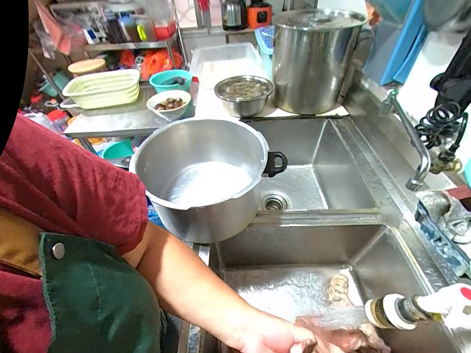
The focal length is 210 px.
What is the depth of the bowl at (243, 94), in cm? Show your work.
Opposite edges: (213, 90), (273, 90)
Actual size: about 25.0 cm
Size in pixels = 273 - 213 = 60 px
Depth = focal length * actual size / size in pixels = 210 * 25.0 / 60 = 87.5 cm
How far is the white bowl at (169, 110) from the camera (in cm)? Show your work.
Opposite edges: (146, 102), (189, 102)
Actual size: about 20.4 cm
Size in pixels = 189 - 146 = 43 px
Depth = focal length * actual size / size in pixels = 210 * 20.4 / 43 = 99.6 cm
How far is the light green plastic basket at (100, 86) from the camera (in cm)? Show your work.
Opposite edges: (63, 95), (139, 84)
Actual size: about 43.3 cm
Size in pixels = sqrt((139 - 63)^2 + (95 - 84)^2) = 77 px
Depth = focal length * actual size / size in pixels = 210 * 43.3 / 77 = 118.1 cm
